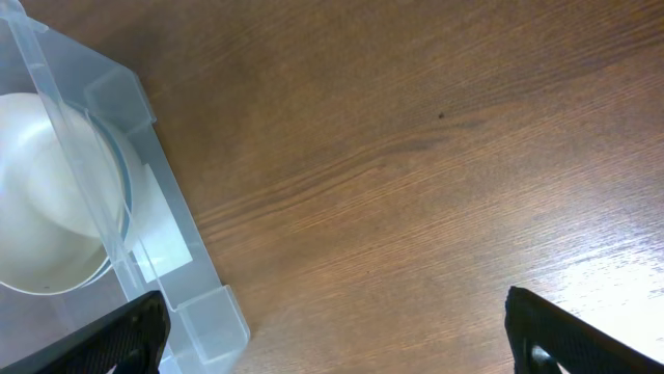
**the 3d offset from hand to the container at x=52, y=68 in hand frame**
Left by 22.3 centimetres; up by 4.6 centimetres; forward by 20.8 centimetres.

